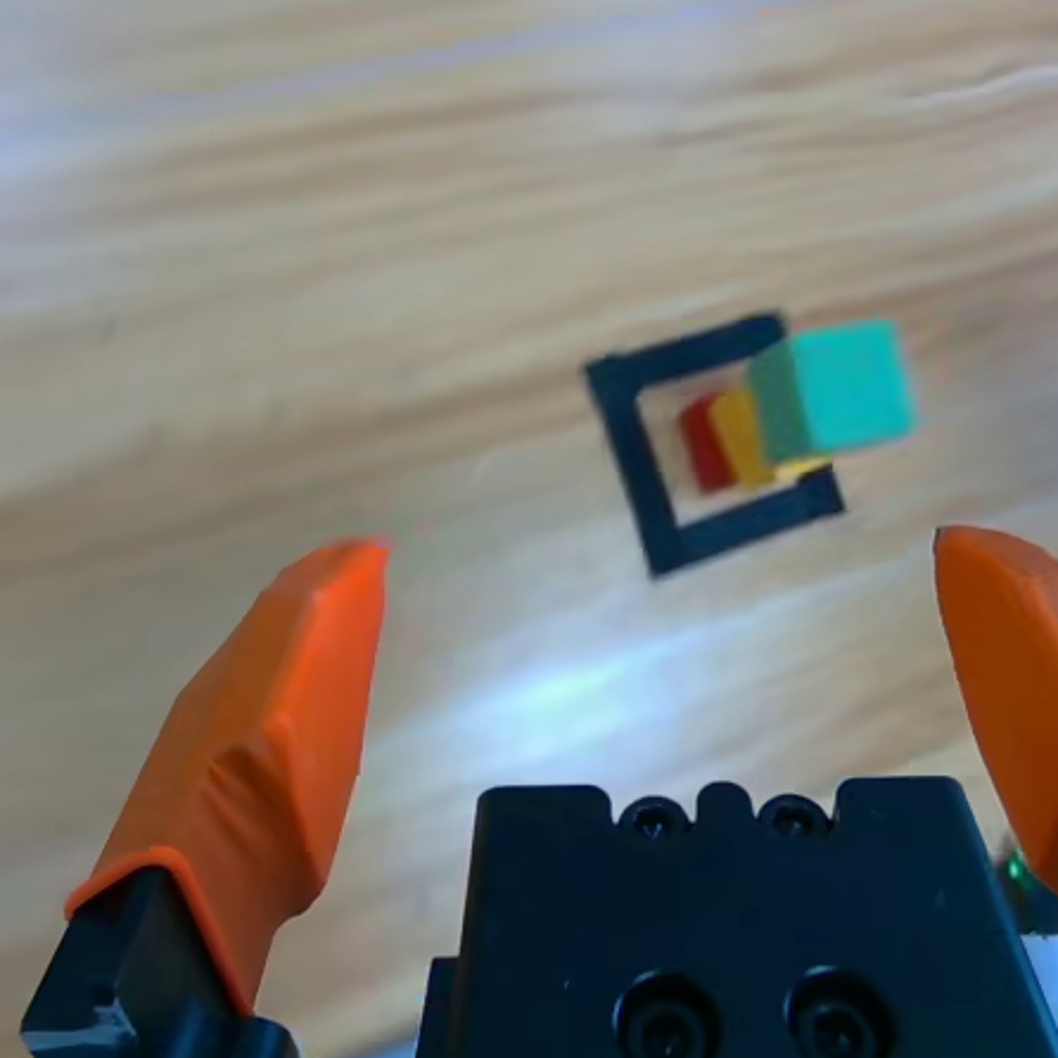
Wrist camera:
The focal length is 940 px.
If this photo were rotated 180 degrees, would the teal-green cube at (829,385) end up right of centre?
[A] no
[B] yes

A

If a pointer moved straight across the picture from right to left, would it pass the teal-green cube at (829,385) before the square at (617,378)?
[A] yes
[B] no

A

